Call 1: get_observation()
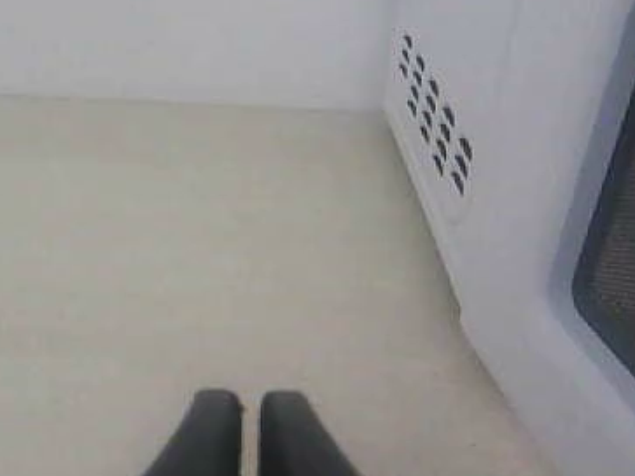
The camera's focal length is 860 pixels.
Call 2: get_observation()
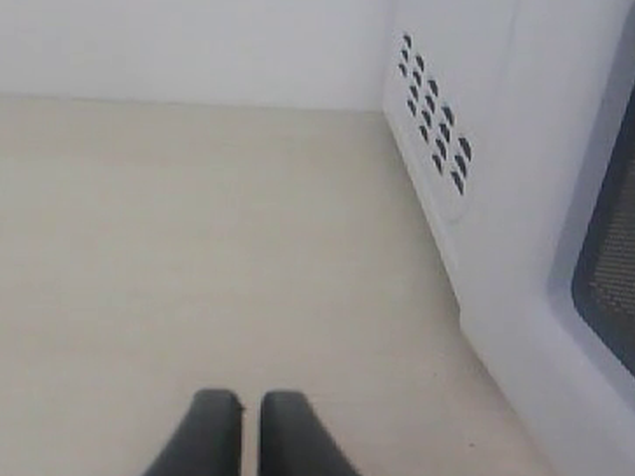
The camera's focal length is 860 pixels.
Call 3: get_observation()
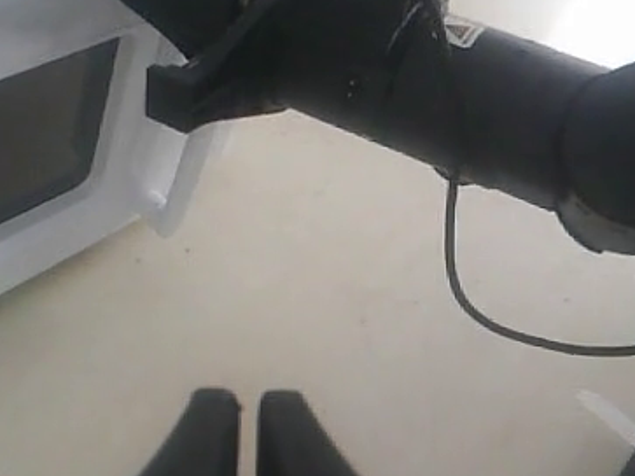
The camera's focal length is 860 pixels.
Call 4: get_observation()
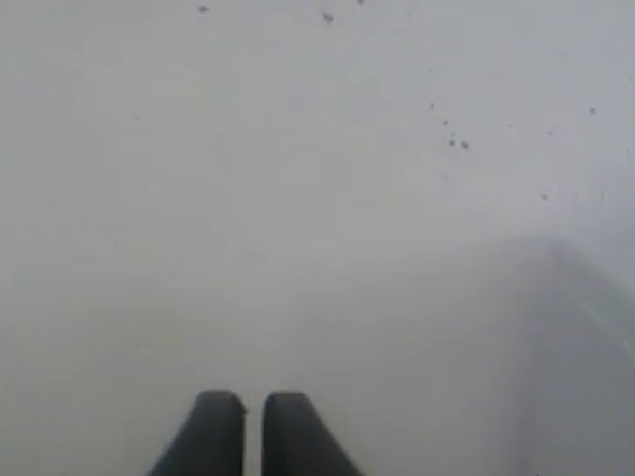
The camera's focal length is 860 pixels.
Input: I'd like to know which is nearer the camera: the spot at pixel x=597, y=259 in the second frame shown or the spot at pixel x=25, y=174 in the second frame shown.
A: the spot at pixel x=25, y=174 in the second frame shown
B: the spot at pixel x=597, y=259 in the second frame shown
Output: B: the spot at pixel x=597, y=259 in the second frame shown
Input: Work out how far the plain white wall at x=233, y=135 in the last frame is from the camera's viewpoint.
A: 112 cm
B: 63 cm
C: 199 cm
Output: B: 63 cm
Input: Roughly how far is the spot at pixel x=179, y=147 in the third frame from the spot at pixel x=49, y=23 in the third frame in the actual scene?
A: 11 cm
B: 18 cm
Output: B: 18 cm
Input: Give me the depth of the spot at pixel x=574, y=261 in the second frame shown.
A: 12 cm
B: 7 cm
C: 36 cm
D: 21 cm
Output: C: 36 cm
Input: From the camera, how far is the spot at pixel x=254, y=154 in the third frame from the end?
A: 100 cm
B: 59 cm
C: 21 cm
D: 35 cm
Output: B: 59 cm
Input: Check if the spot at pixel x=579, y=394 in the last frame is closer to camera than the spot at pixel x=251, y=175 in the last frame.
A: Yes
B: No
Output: A: Yes
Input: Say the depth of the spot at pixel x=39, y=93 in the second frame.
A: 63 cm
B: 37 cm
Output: A: 63 cm
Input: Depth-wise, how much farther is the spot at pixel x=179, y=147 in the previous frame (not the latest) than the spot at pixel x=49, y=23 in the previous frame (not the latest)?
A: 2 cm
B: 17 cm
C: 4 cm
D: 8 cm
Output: B: 17 cm
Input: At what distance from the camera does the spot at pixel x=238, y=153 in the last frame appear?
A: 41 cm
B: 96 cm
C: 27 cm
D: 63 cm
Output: D: 63 cm
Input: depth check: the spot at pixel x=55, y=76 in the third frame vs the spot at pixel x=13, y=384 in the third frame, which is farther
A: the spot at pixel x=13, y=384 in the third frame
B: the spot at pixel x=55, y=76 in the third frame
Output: A: the spot at pixel x=13, y=384 in the third frame
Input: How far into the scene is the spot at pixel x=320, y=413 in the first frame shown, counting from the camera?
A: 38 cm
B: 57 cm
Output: A: 38 cm
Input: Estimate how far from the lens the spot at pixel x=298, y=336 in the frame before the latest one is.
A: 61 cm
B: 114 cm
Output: A: 61 cm
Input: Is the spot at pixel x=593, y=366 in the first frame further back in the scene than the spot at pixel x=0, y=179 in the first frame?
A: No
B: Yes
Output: A: No
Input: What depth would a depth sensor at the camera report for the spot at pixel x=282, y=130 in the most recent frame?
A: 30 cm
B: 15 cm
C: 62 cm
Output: C: 62 cm
